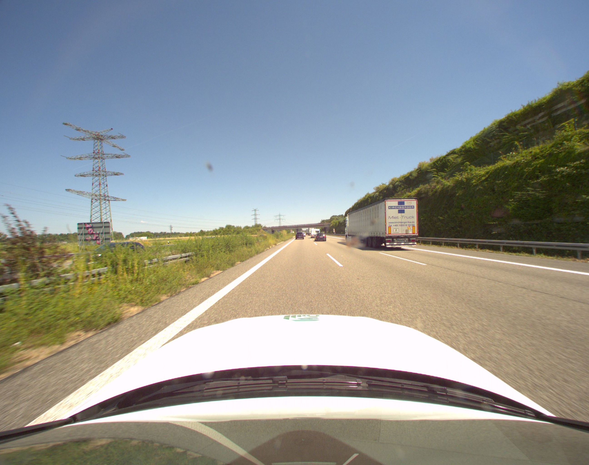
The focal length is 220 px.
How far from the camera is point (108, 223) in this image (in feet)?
89.5

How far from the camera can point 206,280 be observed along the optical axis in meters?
7.08

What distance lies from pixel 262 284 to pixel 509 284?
22.2ft

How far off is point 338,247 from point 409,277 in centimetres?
1481

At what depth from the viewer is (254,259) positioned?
42.2ft

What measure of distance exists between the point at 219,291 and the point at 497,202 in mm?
22591

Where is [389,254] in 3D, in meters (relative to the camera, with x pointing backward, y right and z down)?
(-13.91, 5.75, 1.47)

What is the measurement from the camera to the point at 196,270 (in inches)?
335

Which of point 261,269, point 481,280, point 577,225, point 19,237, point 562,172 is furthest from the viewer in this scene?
point 562,172

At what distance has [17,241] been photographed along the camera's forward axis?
4.01 m

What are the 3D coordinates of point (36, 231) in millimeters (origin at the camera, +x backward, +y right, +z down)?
(-4206, -5001, 14)

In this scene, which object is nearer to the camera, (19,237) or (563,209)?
(19,237)

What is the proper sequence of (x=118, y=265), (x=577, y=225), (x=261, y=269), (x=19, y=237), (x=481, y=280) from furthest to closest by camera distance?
1. (x=577, y=225)
2. (x=261, y=269)
3. (x=481, y=280)
4. (x=118, y=265)
5. (x=19, y=237)

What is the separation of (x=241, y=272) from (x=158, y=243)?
2.98 m

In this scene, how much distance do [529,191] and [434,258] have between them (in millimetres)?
10573

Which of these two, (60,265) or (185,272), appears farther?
(185,272)

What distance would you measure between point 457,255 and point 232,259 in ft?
42.1

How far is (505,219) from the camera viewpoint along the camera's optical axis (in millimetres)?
17515

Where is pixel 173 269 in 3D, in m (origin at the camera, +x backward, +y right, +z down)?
(-6.85, -3.88, 1.17)

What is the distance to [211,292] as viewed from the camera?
18.4ft

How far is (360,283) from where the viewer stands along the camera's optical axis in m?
6.44

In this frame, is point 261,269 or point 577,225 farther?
point 577,225

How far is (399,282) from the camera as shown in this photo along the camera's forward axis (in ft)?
20.8
